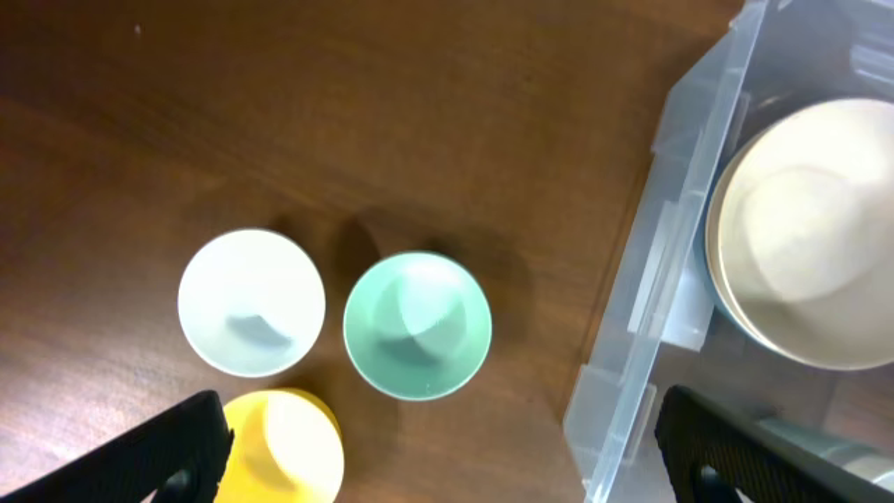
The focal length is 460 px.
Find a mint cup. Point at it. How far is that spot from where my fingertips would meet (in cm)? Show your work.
Where the fingertips would meet: at (443, 413), depth ≈ 9.5 cm
Mint cup: at (416, 312), depth ≈ 41.4 cm
Forward = object depth − fingertip depth = 41.4 − 9.5 = 31.9 cm
Right of the fingertips ≈ -2.8 cm
Down from the fingertips ≈ 2.0 cm
Straight-line distance = √(forward² + right² + down²) = √(31.9² + (-2.8)² + 2.0²) = 32.1 cm
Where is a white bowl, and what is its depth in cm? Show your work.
Location: (253, 298)
Opposite edges: (251, 229), (251, 376)
Size in the image = 376 − 229 = 147 px
True size ≈ 12.0 cm
Depth = focal length × true size / size in the image = 460 × 12.0 / 147 = 37.6 cm
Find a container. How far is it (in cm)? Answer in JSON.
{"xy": [802, 55], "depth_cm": 34.3}
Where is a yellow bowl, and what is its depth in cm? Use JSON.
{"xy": [287, 454], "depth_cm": 41.2}
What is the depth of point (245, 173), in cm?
41.3
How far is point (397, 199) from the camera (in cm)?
41.5
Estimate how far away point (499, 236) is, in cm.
41.6
